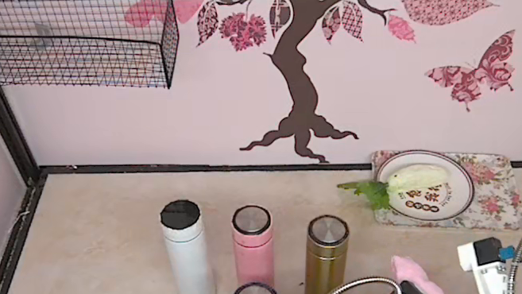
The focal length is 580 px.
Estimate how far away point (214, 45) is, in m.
1.061
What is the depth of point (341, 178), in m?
1.212
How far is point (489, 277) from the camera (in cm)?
67.7
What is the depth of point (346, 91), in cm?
116.0
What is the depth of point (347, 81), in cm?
113.9
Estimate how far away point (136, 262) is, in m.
1.086
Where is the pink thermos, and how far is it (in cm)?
(252, 223), 86.2 cm
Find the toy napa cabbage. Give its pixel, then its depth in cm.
(425, 188), 117.8 cm
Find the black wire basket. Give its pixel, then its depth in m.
(96, 24), 0.960 m
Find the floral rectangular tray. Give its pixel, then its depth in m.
(495, 203), 1.175 m
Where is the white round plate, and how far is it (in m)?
(461, 180), 1.185 m
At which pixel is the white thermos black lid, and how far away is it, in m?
(181, 223), 0.848 m
